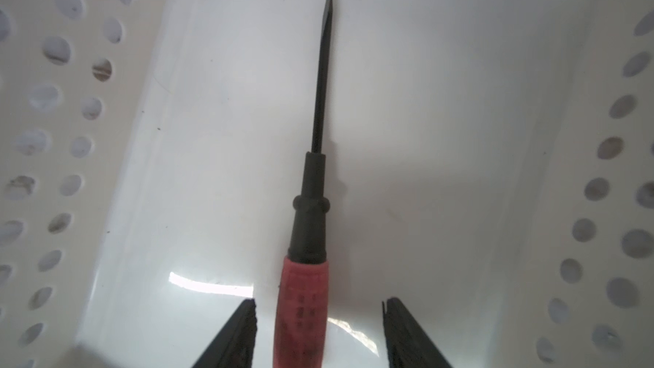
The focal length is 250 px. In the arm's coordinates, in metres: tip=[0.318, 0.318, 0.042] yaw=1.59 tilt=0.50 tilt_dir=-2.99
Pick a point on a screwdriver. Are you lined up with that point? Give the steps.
Screwdriver: pixel (305, 258)
Going straight down, the gripper lands at: (318, 311)
Error right in the picture ≈ -0.006 m
Error up in the picture ≈ 0.018 m
Picture right, in the arm's axes = (cos(yaw), sin(yaw)) = (cos(1.59), sin(1.59)) = (-0.019, 1.000)
Picture up, in the arm's axes = (-sin(yaw), cos(yaw)) = (-1.000, -0.019)
Move = error right × picture right + error up × picture up = -0.006 × (-0.019, 1.000) + 0.018 × (-1.000, -0.019) = (-0.018, -0.006) m
Goal = tip + move = (0.318, 0.318) + (-0.018, -0.006) = (0.300, 0.312) m
Distance to move = √((-0.018)² + (-0.006)²) = 0.019 m
Lined up (within 0.02 m)? 0.019 < 0.02, so yes
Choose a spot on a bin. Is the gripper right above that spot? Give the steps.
Bin: pixel (51, 144)
Going straight down, the gripper lands at: (318, 311)
Error right in the picture ≈ -0.093 m
Error up in the picture ≈ 0.059 m
Picture right, in the arm's axes = (cos(yaw), sin(yaw)) = (cos(1.59), sin(1.59)) = (-0.019, 1.000)
Picture up, in the arm's axes = (-sin(yaw), cos(yaw)) = (-1.000, -0.019)
Move = error right × picture right + error up × picture up = -0.093 × (-0.019, 1.000) + 0.059 × (-1.000, -0.019) = (-0.057, -0.094) m
Goal = tip + move = (0.318, 0.318) + (-0.057, -0.094) = (0.261, 0.224) m
Distance to move = √((-0.057)² + (-0.094)²) = 0.110 m
Lined up (within 0.02 m)? 0.110 ≥ 0.02, so no
